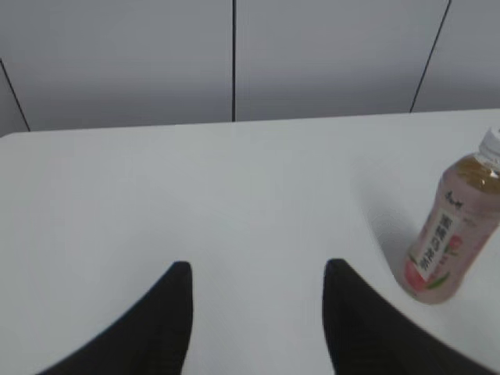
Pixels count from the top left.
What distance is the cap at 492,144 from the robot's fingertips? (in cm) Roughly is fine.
27 centimeters
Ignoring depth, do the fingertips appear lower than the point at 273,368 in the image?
no
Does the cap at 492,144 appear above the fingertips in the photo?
yes
